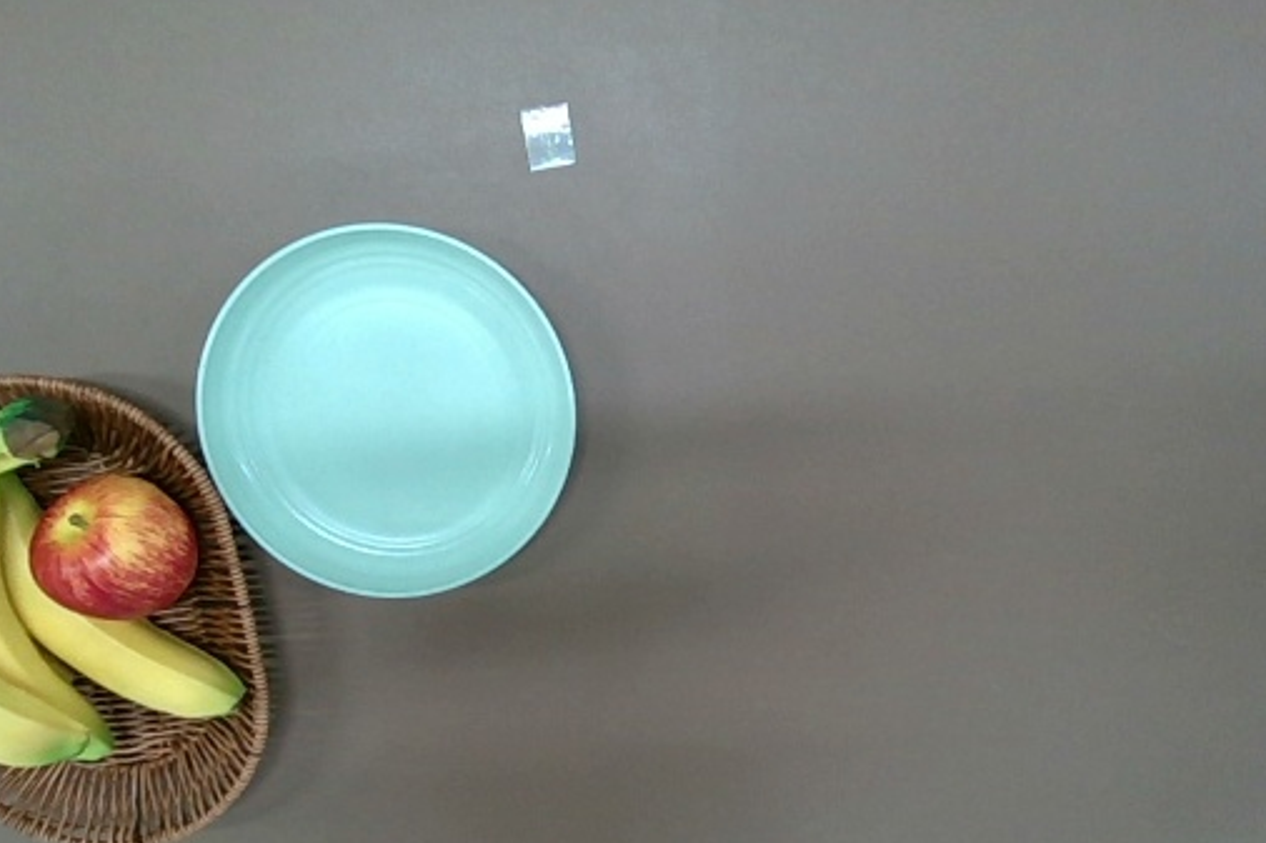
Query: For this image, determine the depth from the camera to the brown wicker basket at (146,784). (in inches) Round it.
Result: 23
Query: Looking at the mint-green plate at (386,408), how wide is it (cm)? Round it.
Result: 20
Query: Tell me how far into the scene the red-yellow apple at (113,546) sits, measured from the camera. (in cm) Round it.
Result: 48
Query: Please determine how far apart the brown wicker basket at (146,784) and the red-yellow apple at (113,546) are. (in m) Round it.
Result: 0.18
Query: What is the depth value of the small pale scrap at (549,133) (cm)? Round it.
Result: 49
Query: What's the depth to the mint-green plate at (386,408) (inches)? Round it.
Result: 21
